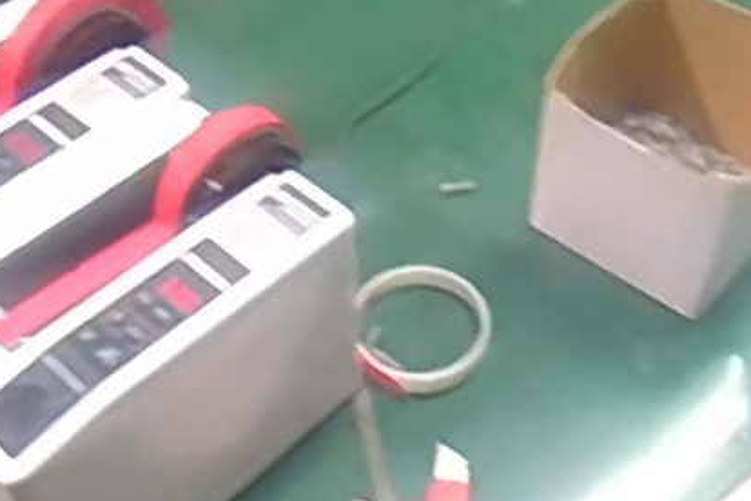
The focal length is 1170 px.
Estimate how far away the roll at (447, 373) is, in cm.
70.3
